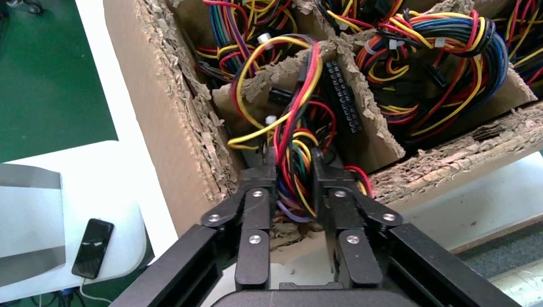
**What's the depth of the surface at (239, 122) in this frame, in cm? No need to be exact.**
~20 cm

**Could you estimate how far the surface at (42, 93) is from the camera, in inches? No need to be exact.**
~48 in

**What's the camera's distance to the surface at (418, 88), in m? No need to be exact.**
~0.21 m

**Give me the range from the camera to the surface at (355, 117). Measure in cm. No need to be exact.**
~18 cm

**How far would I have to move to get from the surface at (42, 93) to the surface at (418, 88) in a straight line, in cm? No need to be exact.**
~150 cm

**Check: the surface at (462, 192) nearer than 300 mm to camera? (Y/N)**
N

